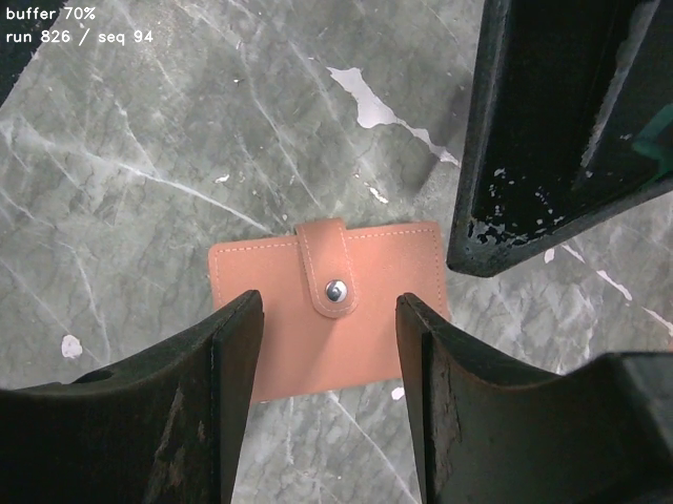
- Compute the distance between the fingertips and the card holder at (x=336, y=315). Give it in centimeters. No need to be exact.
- Approximately 3 cm.
